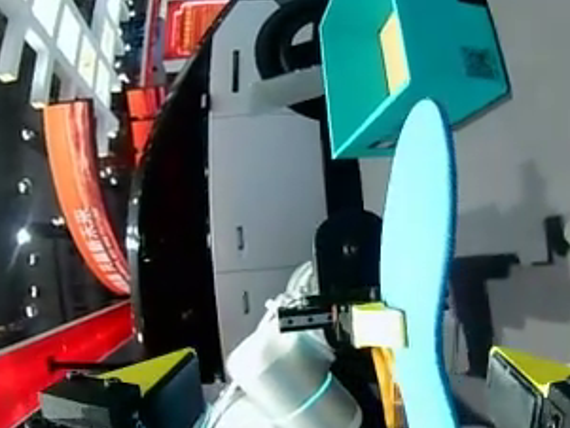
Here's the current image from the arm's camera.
Q: camera to the spot at pixel (213, 175) distance pls
(A) 8.8 ft
(B) 1.5 ft
(C) 4.9 ft
(D) 2.7 ft
A: A
Q: Which lies at a shorter distance from the camera: the spot at pixel (271, 288) or the spot at pixel (25, 120)?
(A) the spot at pixel (271, 288)
(B) the spot at pixel (25, 120)
A: A
Q: which one closer to camera, the spot at pixel (353, 338) or the spot at pixel (21, 260)?
(A) the spot at pixel (21, 260)
(B) the spot at pixel (353, 338)
A: B
Q: How far from the camera would you say the spot at pixel (279, 131) is?
(A) 27.7 ft
(B) 19.0 ft
(C) 9.0 ft
(D) 13.1 ft
A: C
Q: depth of the spot at pixel (93, 235)
(A) 21.4 ft
(B) 41.9 ft
A: A
Q: So how far is the spot at pixel (353, 338) from the spot at pixel (279, 131)?
(A) 8.5 ft
(B) 14.5 ft
A: A
Q: From the spot at pixel (21, 260), how far is the spot at pixel (213, 175)?
(A) 8.0 ft
(B) 17.3 ft
A: B
